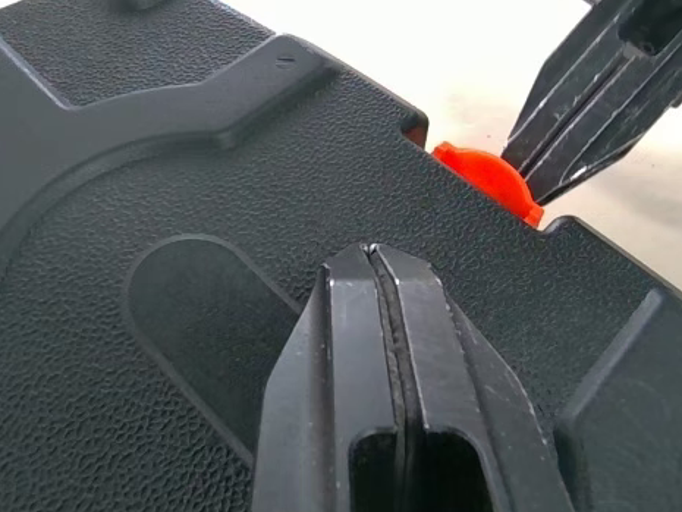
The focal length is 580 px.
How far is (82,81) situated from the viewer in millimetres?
127

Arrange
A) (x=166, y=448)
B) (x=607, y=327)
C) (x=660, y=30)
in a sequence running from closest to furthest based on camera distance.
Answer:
(x=166, y=448) → (x=607, y=327) → (x=660, y=30)

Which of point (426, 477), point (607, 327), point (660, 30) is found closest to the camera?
point (426, 477)

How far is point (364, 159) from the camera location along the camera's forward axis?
0.124 meters

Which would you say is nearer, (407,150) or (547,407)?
(547,407)

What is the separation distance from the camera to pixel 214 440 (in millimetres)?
92

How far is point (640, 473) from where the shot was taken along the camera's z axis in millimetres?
99

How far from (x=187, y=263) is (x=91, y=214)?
2.2 cm

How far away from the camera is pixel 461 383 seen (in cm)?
6.5

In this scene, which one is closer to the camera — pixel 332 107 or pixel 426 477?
pixel 426 477

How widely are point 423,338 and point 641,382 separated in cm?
6.0

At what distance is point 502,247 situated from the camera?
0.385 ft

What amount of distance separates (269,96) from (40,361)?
71 mm

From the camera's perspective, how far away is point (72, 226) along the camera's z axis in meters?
0.107

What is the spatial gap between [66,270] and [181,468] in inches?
1.63

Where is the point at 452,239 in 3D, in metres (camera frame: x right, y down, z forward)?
(0.022, -0.003, 0.117)

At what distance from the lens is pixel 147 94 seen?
0.124 meters

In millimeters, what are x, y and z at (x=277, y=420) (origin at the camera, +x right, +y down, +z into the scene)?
(-7, 17, 61)

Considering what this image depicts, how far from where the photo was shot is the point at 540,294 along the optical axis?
0.371 feet

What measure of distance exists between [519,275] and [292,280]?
0.147 ft

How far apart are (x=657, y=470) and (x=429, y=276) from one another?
56 millimetres

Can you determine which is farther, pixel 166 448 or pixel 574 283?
pixel 574 283

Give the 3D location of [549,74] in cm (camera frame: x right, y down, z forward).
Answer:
(5.3, -4.6, 14.7)
